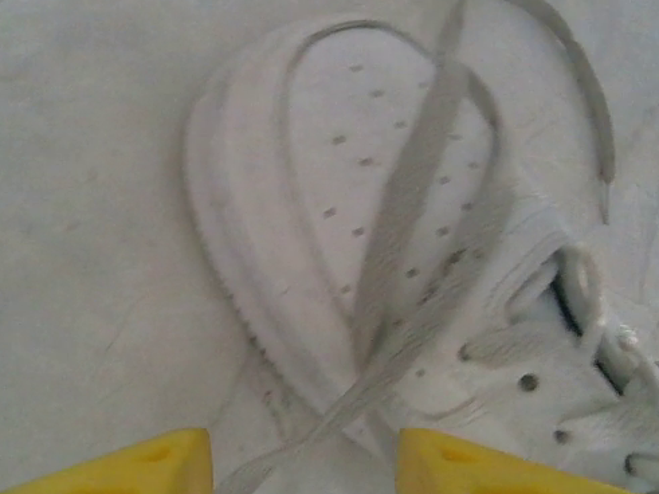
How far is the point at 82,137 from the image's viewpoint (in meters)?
0.141

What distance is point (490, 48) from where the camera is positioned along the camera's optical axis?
0.213m

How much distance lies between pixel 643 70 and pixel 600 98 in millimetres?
37

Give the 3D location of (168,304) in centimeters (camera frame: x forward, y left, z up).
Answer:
(14.9, 4.6, -1.6)

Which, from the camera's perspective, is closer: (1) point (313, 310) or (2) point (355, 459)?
(1) point (313, 310)

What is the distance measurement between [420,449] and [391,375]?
1.49 inches

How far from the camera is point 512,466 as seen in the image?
7.5 centimetres

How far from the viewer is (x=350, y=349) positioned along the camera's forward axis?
0.397ft

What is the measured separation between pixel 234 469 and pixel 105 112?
0.362ft

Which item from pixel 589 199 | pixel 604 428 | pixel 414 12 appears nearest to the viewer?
pixel 604 428

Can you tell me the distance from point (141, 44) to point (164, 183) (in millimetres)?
41

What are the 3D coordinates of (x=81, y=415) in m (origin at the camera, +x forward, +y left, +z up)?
(0.136, 0.067, -0.045)

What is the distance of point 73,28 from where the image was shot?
142 millimetres

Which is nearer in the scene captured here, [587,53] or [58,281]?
[58,281]

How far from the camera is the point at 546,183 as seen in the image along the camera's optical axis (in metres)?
0.223

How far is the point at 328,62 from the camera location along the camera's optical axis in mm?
120

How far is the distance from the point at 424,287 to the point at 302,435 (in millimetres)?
79

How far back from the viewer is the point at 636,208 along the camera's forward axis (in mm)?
250

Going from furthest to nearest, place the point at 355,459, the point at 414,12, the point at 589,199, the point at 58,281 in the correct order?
the point at 589,199
the point at 414,12
the point at 355,459
the point at 58,281

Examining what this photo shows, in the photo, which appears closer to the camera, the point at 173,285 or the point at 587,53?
the point at 173,285

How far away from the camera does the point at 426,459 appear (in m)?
0.077

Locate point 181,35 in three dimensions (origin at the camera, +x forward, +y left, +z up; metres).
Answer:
(0.156, 0.044, 0.063)

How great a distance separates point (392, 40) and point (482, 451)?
95 mm
